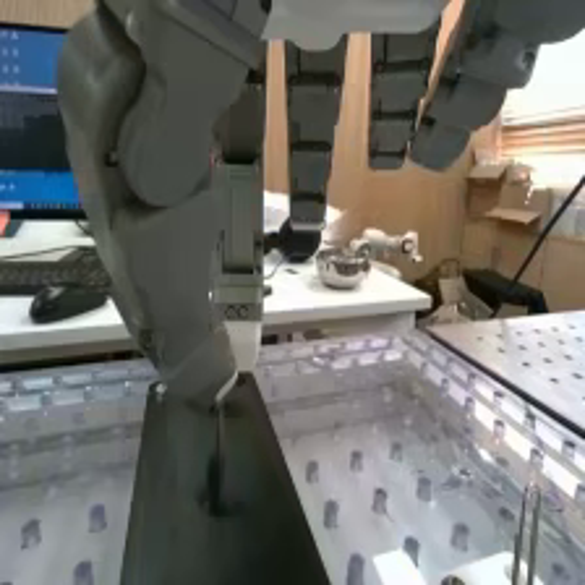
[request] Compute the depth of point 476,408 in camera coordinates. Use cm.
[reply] Somewhere near 24.0 cm.
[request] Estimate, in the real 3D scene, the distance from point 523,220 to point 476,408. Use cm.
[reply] 281.2 cm
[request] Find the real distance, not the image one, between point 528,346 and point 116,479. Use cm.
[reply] roughly 34.7 cm
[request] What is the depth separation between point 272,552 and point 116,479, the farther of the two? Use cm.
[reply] Point 116,479 is farther by 4.6 cm.
